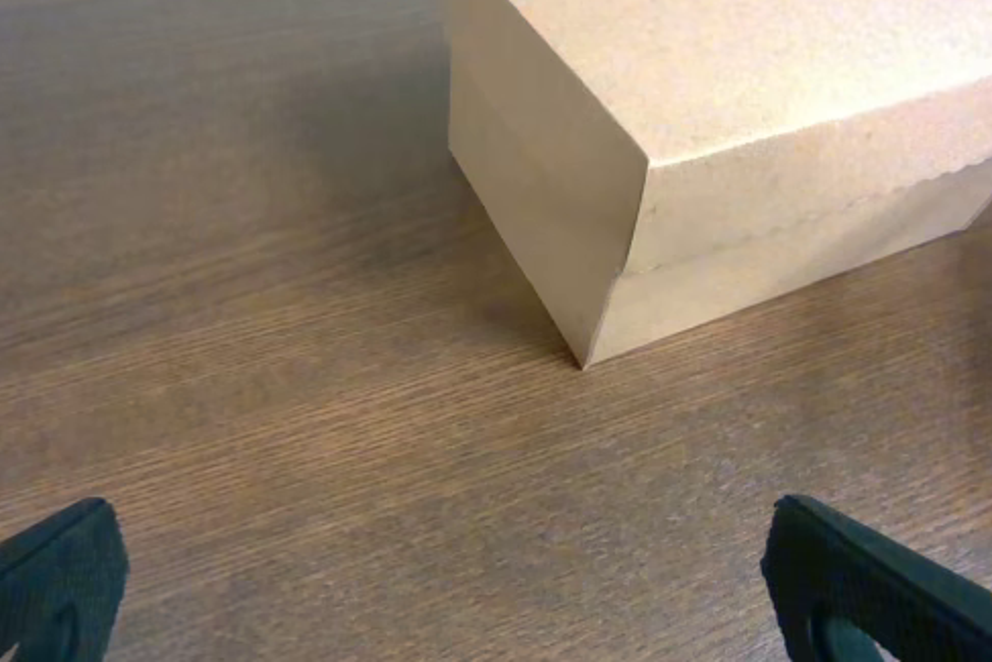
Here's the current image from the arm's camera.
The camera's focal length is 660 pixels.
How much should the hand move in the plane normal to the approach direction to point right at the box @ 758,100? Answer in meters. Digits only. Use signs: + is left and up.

(-0.083, 0.042)

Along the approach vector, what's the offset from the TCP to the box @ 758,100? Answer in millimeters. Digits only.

111

